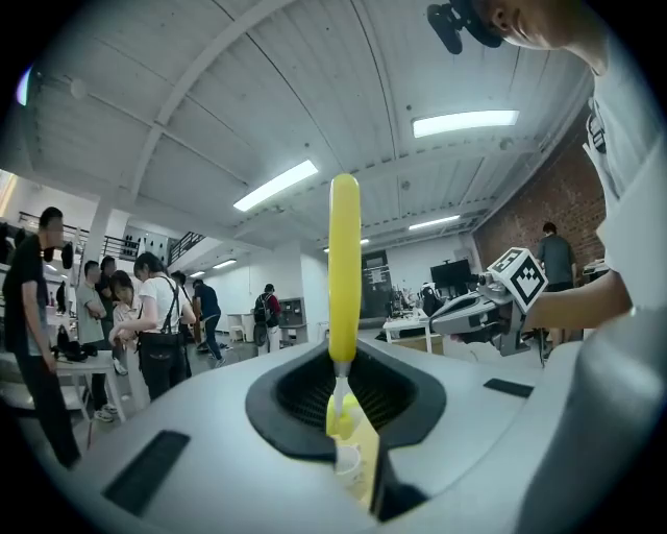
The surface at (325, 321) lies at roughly 4.0 m from the camera.
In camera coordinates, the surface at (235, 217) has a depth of 2.7 m.
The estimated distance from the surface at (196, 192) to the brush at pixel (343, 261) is 2.9 m.
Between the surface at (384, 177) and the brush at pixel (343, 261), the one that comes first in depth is the brush at pixel (343, 261).
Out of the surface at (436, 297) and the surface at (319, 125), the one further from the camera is the surface at (436, 297).
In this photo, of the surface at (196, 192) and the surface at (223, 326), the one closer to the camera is the surface at (196, 192).
